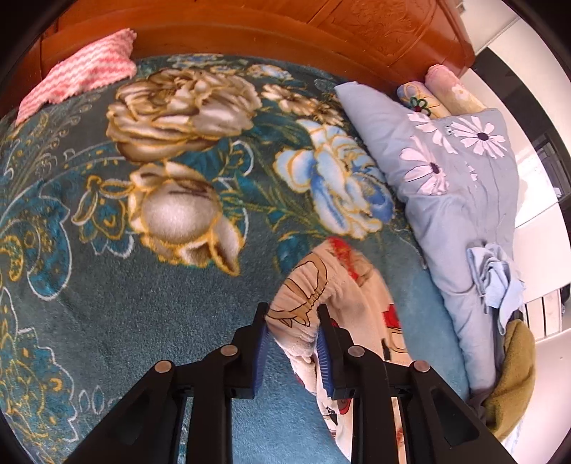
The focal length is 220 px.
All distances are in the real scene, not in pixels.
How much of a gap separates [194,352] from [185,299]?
0.131ft

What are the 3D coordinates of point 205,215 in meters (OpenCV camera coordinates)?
(-0.072, -0.031, 0.178)

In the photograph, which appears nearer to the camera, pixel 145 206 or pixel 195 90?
pixel 145 206

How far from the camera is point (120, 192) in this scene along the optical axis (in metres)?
0.145

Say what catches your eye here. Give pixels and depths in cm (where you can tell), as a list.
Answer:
- mustard sweater (514, 374)
- cartoon-print pants (342, 285): 13.0 cm

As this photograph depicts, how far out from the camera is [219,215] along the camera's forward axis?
0.604ft

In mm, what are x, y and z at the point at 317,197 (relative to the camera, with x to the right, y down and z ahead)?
(32, -61, 244)

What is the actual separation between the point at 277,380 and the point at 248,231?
128 mm

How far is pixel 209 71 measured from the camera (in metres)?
0.249

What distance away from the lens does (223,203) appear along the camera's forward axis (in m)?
0.190

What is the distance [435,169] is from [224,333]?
384 millimetres

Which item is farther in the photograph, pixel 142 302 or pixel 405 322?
pixel 405 322

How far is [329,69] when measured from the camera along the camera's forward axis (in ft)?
1.473

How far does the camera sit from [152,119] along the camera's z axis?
0.586 feet

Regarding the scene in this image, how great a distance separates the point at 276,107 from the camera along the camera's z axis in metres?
0.276

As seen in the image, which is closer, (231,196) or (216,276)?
(216,276)

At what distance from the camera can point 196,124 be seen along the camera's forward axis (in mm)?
204

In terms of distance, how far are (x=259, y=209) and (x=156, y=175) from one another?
10.6cm
